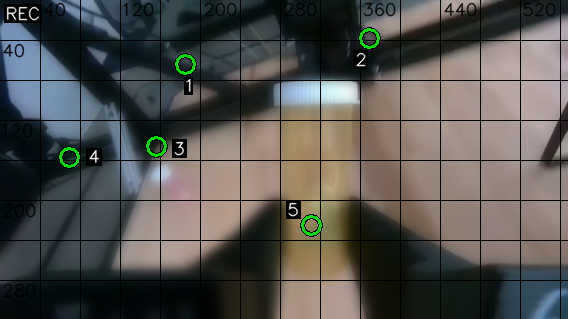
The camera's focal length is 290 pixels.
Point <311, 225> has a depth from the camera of 9.5 centimeters.
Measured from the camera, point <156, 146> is 53.8 centimeters away.
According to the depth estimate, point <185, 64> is 44.1 centimeters from the camera.
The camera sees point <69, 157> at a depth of 58.9 centimeters.
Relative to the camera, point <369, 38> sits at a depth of 49.5 centimeters.
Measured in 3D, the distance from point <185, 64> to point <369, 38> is 30.9 centimeters.
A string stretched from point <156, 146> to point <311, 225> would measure 51.5 centimeters.
